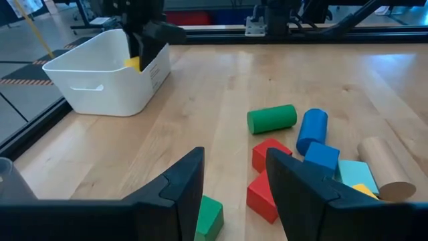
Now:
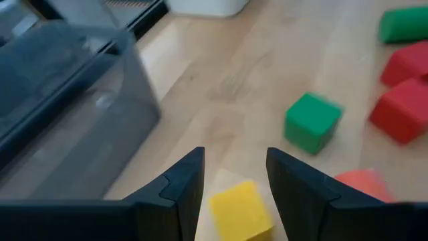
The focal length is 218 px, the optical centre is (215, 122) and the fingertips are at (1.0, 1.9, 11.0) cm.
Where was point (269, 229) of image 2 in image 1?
out of view
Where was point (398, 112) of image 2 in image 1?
[261, 199]
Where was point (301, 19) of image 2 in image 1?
[194, 115]
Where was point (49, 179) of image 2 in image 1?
out of view
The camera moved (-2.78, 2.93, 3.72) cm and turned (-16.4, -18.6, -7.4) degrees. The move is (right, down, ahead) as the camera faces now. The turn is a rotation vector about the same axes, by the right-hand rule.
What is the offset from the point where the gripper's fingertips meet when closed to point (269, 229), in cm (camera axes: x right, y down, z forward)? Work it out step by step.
Match in image 1: out of view, so can't triangulate
Estimated depth ≈ 11.5 cm
Right of the camera = (x − centre x) × depth / focal length = (269 − 215) × 11.5 / 218 = 2.8 cm
Down from the camera = (y − centre y) × depth / focal length = (229 − 122) × 11.5 / 218 = 5.6 cm
From the fingertips = (right, down, depth) − fingertips = (2.8, 5.6, 11.5) − (1.0, 1.9, 11.0) = (1.8, 3.7, 0.5) cm
If I closed now, would that point be between the fingertips? no
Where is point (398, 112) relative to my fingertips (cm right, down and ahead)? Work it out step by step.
Match in image 1: (261, 199)
Lens distortion: small
Corrected for the turn = (261, 199) rotated by (16.4, 18.6, 7.4) degrees = (330, 149)
Disparity in x = 330 − 398 = -68 px
Pixels from centre = 330 − 215 = 115 px
Depth = (focal length × move right − pixels from centre × move ahead) / disparity = (218 × (-2.78) − 115 × 3.72) / (-68) = (-606.04 − 427.8) / (-68) = -1033.84 / (-68) = 15.2 cm
Right of the camera ≈ 13.0 cm
Down from the camera ≈ -0.7 cm
From the fingertips = (right, down, depth) − fingertips = (13.0, -0.7, 15.2) − (1.0, 1.9, 11.0) = (12.0, -2.6, 4.2) cm
If I closed now, would that point be between the fingertips? no
